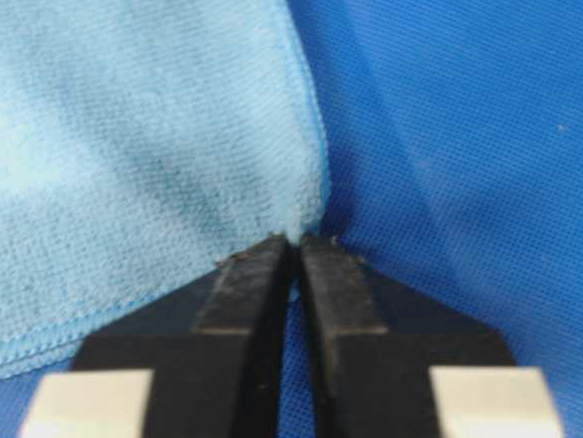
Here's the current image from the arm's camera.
What distance is the towel at (130, 131) from the camera at? Report lengths in millimeters.
Answer:
~157 millimeters
Depth estimate for the spot at (125, 222), please. Report lengths in millimeters.
Answer:
~152 millimeters
Distance, the spot at (538, 165) to the spot at (191, 126)? Report lengths in millimeters.
Answer:
~82 millimeters
What's the distance to the spot at (550, 339) from the camera position? Report lengths in millimeters.
Answer:
~139 millimeters
The spot at (191, 126) is how far from the camera? Report lengths in millimeters.
Answer:
~159 millimeters
The spot at (201, 186) — depth? Report lengths in millimeters.
Answer:
~156 millimeters
